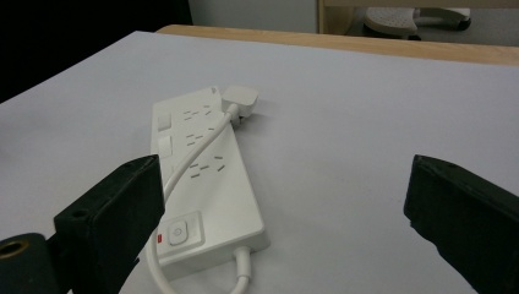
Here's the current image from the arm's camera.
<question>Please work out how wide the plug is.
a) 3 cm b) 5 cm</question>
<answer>a</answer>
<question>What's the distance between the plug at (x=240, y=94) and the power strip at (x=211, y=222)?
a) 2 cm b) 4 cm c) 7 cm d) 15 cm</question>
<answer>d</answer>
